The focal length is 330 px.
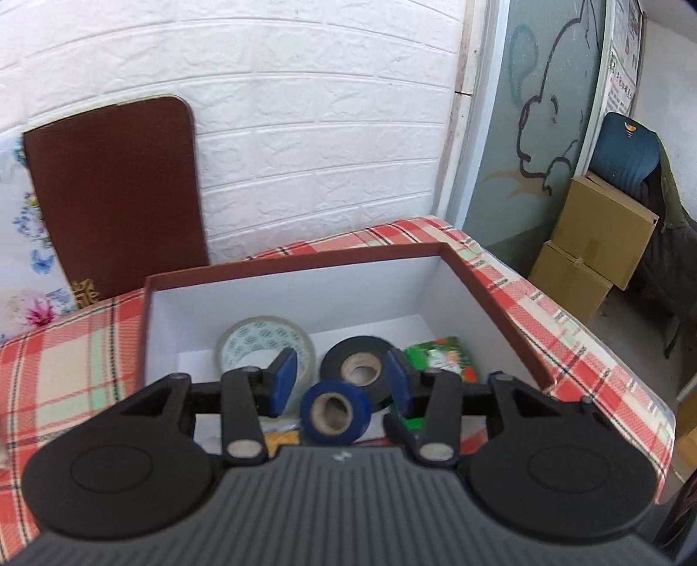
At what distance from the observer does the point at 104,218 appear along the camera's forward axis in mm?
298

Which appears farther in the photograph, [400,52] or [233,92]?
[400,52]

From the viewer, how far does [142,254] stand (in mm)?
350

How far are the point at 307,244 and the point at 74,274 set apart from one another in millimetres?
332

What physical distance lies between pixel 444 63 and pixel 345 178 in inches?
11.41

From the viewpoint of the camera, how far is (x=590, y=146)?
3.104 ft

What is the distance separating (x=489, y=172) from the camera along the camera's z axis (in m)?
0.681

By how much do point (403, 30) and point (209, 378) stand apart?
541mm

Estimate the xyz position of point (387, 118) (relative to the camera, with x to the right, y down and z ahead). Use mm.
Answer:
(76, -261, 475)

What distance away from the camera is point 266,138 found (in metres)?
0.391

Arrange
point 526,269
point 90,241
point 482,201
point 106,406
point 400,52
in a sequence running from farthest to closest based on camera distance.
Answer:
1. point 526,269
2. point 482,201
3. point 400,52
4. point 90,241
5. point 106,406

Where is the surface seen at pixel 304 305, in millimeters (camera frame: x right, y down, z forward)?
(-33, 23, 303)

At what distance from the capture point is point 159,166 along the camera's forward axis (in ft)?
1.022

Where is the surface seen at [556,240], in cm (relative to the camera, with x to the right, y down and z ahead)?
(79.5, -14.4, 99.9)

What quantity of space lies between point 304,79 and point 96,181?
11.28 inches

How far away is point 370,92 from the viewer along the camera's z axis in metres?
0.433

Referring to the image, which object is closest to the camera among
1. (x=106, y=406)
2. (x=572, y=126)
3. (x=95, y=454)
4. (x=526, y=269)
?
(x=95, y=454)

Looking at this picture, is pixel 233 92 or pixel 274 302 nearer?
pixel 274 302

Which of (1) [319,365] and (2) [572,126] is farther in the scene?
(2) [572,126]

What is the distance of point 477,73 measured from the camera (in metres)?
0.489

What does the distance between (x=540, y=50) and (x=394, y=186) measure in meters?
0.570

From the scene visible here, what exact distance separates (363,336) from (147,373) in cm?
19.3

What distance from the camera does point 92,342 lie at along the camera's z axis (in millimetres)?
282
